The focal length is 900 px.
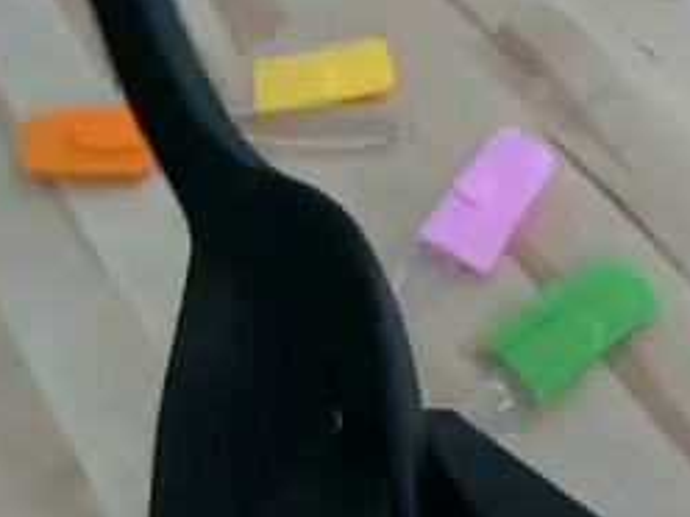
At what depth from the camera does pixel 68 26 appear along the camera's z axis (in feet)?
1.447

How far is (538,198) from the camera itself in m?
0.352

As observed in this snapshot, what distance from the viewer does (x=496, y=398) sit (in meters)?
0.320

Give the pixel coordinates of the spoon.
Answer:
(246, 284)

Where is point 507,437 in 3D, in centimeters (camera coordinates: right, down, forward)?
(5.7, 6.2, 31.4)

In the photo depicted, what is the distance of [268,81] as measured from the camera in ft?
1.305

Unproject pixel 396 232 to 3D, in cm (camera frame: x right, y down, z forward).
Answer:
(2.0, -1.0, 35.8)

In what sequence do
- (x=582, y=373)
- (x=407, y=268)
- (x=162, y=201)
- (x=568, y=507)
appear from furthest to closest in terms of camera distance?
(x=162, y=201)
(x=407, y=268)
(x=582, y=373)
(x=568, y=507)

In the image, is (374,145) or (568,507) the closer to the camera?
(568,507)

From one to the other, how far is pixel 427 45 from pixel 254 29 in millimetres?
80

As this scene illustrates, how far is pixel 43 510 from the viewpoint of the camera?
0.334 m

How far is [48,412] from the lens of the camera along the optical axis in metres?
0.351

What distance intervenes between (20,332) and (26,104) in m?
0.115

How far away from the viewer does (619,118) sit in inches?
14.27

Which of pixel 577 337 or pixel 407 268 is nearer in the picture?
pixel 577 337

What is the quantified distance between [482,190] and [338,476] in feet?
0.906

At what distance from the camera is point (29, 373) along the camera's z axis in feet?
1.183

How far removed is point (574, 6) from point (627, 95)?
0.050 meters
